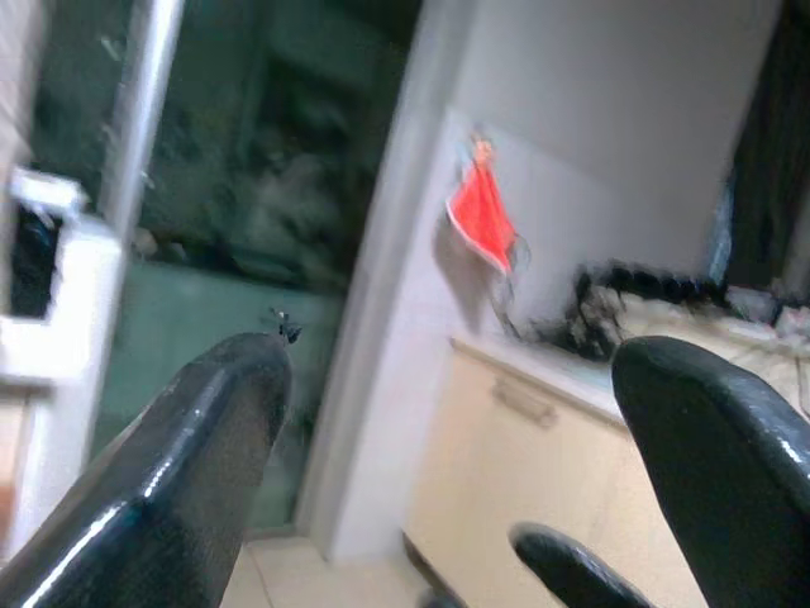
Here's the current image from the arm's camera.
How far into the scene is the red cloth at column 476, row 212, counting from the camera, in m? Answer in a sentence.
In this image, the depth of the red cloth at column 476, row 212 is roughly 1.169 m.
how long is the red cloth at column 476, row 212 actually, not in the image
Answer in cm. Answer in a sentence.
The longest measurement of the red cloth at column 476, row 212 is around 22.8 cm.
